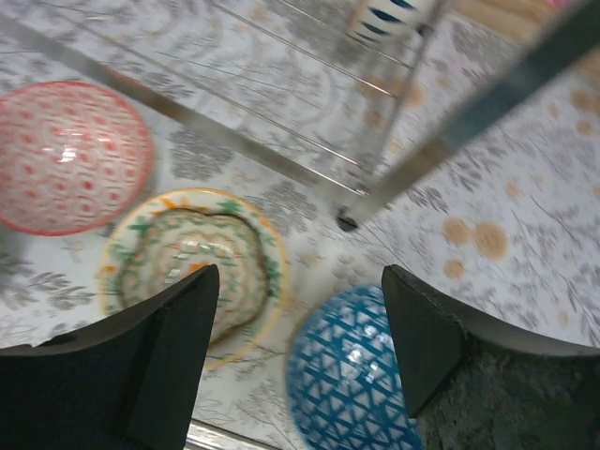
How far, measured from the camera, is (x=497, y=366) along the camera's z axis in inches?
2.45

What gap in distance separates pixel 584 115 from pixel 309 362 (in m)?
0.452

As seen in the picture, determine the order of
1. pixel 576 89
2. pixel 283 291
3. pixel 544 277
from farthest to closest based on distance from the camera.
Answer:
1. pixel 576 89
2. pixel 544 277
3. pixel 283 291

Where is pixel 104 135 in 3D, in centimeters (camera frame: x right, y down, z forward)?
(-16.7, -7.9, 30.5)

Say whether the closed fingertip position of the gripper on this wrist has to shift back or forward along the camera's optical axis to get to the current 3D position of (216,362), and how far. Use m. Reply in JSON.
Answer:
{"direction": "forward", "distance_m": 0.087}

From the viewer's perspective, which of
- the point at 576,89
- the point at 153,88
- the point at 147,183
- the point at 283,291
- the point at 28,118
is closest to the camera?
the point at 283,291

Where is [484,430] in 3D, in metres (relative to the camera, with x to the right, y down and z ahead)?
(0.035, 0.039, 0.069)

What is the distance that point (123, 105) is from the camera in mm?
280

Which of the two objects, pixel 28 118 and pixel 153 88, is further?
pixel 153 88

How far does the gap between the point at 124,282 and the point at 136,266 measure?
0.014 m

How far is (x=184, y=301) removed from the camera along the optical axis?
0.345 feet

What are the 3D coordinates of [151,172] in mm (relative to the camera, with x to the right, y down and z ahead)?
(-136, -50, 327)

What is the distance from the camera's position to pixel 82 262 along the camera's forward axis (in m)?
0.296

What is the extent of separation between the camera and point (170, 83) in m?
0.352

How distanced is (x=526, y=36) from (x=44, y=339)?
0.585 m

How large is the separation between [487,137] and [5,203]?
0.451 meters

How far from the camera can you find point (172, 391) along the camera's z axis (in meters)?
0.096

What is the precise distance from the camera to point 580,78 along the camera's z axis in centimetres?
46.0

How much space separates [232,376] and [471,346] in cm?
25.9

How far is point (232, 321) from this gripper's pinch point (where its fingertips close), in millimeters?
129

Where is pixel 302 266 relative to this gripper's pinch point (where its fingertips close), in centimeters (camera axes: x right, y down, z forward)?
(0.0, 1.5, 18.1)

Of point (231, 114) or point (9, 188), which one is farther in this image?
point (231, 114)

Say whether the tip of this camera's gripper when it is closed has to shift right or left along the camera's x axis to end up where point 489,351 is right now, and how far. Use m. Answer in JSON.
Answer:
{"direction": "right", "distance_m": 0.034}

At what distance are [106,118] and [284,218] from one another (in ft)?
0.556

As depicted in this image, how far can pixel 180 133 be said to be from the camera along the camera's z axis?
0.341 meters

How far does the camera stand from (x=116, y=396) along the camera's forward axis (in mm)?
68

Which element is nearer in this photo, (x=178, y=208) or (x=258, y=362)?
(x=178, y=208)
